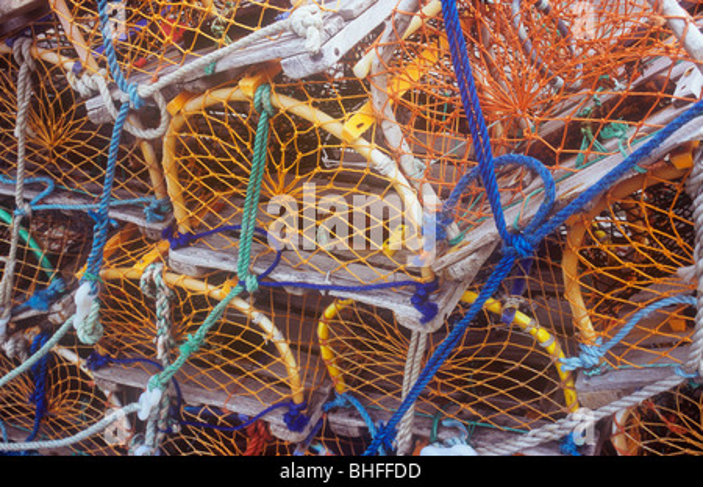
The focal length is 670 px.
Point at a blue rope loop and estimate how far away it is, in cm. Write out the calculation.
Pixel: (635, 319)
Endpoints: (564, 369), (691, 295)
Span in the image = √((691 − 564)² + (369 − 295)²) = 147 px
Actual span ≈ 24.7 cm
Depth = focal length × actual span / span in the image = 670 × 24.7 / 147 = 112.6 cm
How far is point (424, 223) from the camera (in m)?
1.058
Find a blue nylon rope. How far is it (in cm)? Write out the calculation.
Pixel: (322, 287)
Endpoints: (163, 231), (435, 303)
Span in the image = √((435 − 163)² + (303 − 231)²) = 281 px
Actual span ≈ 45.1 cm
Depth = focal length × actual span / span in the image = 670 × 45.1 / 281 = 107.5 cm
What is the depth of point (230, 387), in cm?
140.1
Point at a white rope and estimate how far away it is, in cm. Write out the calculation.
Pixel: (163, 356)
Endpoints: (152, 455), (160, 263)
Span in the image = √((160 − 152)² + (455 − 263)²) = 192 px
Actual span ≈ 36.5 cm
Depth = focal length × actual span / span in the image = 670 × 36.5 / 192 = 127.4 cm
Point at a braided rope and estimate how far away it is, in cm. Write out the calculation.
Pixel: (242, 259)
Endpoints: (142, 419), (267, 85)
Span in the image = √((267 − 142)² + (419 − 85)²) = 357 px
Actual span ≈ 62.1 cm
Depth = focal length × actual span / span in the image = 670 × 62.1 / 357 = 116.5 cm
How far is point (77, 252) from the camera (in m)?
1.601
